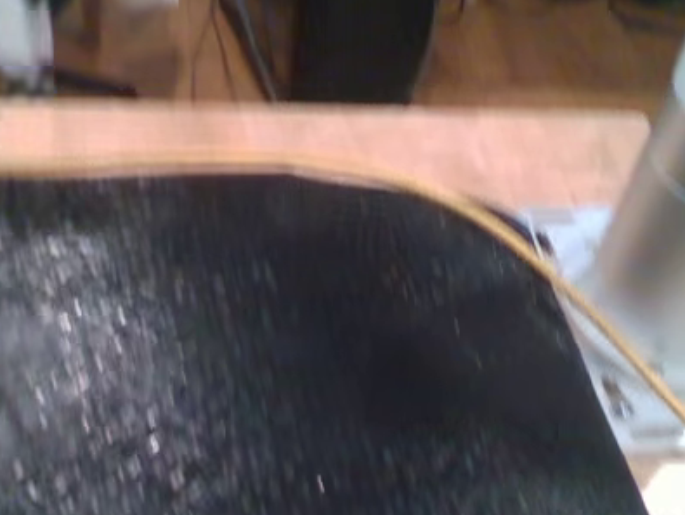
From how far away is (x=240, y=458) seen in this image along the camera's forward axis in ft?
1.436

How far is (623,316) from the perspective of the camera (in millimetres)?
611

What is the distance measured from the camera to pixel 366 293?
1.702 feet

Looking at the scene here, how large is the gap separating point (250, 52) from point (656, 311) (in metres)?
1.585

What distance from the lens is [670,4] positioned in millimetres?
2601

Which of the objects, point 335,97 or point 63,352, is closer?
point 63,352

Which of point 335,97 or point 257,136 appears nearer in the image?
point 257,136

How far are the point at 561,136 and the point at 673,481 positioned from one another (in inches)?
12.25

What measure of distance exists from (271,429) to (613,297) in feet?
0.825

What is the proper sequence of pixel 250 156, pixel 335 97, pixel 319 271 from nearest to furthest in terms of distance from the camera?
pixel 319 271, pixel 250 156, pixel 335 97

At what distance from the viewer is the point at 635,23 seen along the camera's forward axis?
2.520 meters

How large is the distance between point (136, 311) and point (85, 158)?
0.741ft

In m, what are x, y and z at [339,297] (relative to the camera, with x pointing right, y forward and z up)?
(-0.002, 0.515, -0.019)

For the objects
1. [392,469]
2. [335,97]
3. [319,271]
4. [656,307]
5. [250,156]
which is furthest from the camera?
[335,97]

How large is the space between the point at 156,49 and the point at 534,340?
1700 millimetres

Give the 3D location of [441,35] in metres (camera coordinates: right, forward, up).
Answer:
(0.216, 2.355, 0.488)

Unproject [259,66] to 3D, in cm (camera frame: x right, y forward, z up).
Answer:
(-16.2, 204.9, 37.0)

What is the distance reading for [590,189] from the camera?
0.742m

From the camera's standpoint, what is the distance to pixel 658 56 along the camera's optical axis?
95.75 inches

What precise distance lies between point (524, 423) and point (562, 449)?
0.064 feet

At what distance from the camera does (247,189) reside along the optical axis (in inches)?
21.98

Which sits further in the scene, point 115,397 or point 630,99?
point 630,99

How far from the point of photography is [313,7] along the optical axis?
5.831ft
